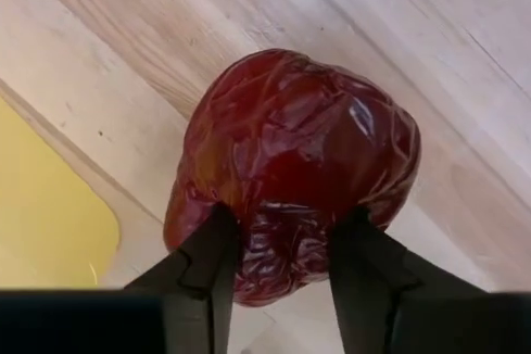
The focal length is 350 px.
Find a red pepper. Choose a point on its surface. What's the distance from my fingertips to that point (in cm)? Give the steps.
Where the fingertips would meet: pixel (280, 219), depth ≈ 10.9 cm
Red pepper: pixel (302, 149), depth ≈ 8.8 cm
Ahead = object depth - fingertip depth = 8.8 - 10.9 = -2.1 cm
Right of the fingertips ≈ 0.4 cm
Down from the fingertips ≈ -2.1 cm
Total distance = √(ahead² + right² + down²) = √((-2.1)² + 0.4² + (-2.1)²) = 3.0 cm
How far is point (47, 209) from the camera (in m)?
0.156
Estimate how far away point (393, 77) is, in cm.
14.5
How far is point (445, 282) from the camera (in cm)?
6.1
